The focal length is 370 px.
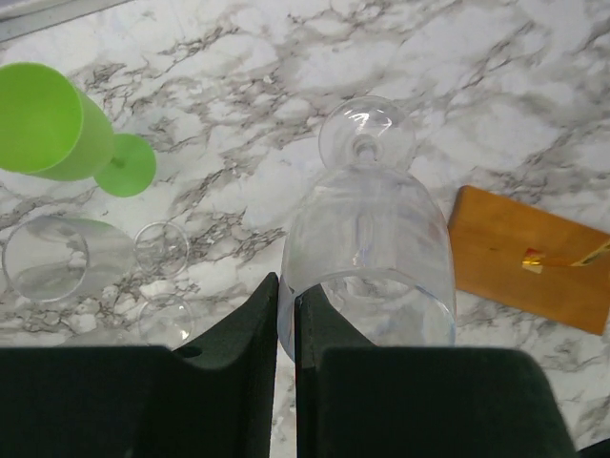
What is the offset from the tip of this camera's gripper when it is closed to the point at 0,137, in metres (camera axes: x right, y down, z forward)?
(-0.229, -0.092, 0.134)

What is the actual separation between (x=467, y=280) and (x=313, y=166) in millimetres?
224

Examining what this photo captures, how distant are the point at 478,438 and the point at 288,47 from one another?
0.49m

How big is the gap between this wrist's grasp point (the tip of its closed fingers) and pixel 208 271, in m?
0.31

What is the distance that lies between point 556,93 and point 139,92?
511 mm

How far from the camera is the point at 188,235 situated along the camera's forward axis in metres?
0.44

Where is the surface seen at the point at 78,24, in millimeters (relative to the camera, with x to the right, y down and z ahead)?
(-273, -249, 439)

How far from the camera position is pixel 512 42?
462mm

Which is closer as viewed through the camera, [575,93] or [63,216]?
[63,216]

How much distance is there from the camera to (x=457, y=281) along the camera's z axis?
0.43 meters

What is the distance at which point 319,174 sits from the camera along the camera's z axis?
44.7cm

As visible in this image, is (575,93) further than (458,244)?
Yes

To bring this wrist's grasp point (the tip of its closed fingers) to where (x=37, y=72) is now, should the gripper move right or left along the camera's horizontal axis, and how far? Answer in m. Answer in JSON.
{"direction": "left", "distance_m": 0.197}

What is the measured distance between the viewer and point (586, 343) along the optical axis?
457mm

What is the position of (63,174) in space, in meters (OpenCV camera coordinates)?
(-0.195, -0.048, 0.294)

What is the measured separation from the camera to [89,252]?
0.23 m

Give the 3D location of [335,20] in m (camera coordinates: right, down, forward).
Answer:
(0.032, -0.260, 0.453)

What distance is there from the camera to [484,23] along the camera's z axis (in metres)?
0.46

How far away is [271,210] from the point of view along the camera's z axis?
0.44 meters

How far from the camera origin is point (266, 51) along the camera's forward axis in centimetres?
44.8

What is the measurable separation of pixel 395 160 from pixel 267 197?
159mm

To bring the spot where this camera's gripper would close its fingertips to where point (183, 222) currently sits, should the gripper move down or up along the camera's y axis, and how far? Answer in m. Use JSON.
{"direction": "up", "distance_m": 0.032}

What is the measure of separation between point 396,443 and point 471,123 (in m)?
0.49

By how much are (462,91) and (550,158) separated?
0.14m
